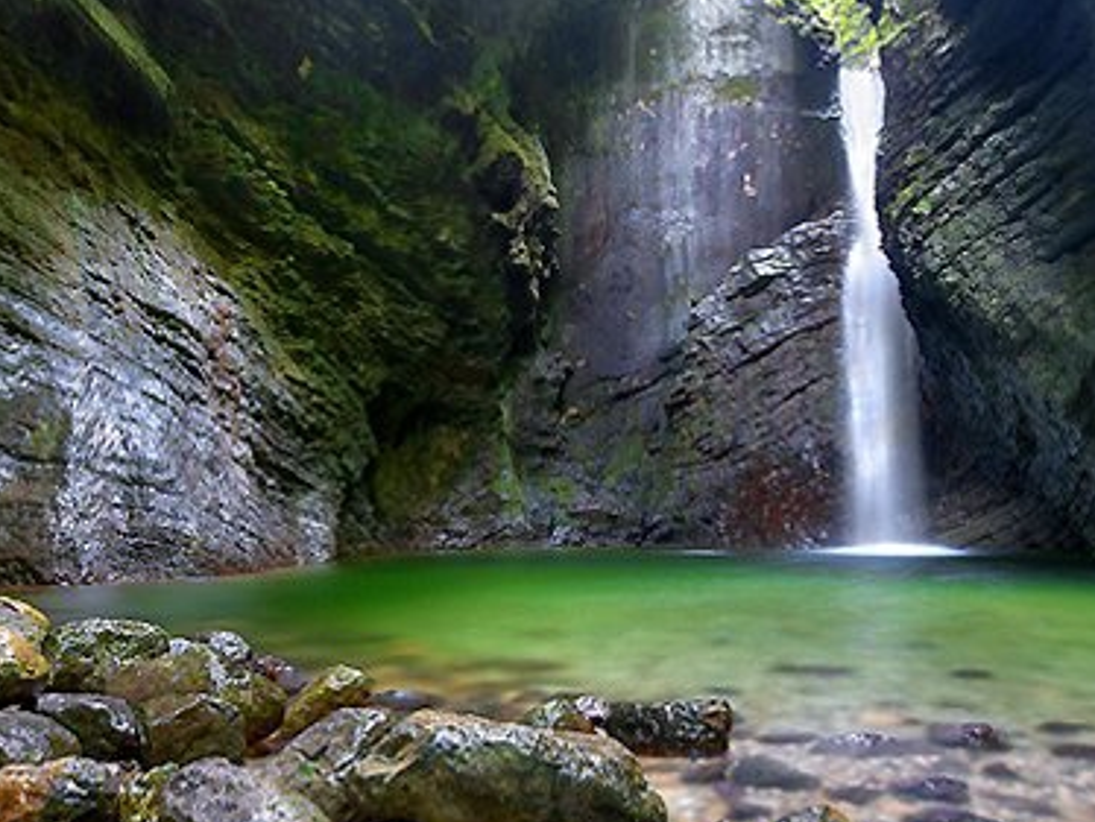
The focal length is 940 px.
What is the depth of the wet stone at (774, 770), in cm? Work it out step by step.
Opposite edges: (728, 771), (819, 779)
Physical size ≈ 37.7 cm
Apparent size = sqrt((819 - 728)^2 + (779 - 771)^2) = 91 px
Distance from the camera = focal length * physical size / apparent size = 940 * 37.7 / 91 = 389.4 cm
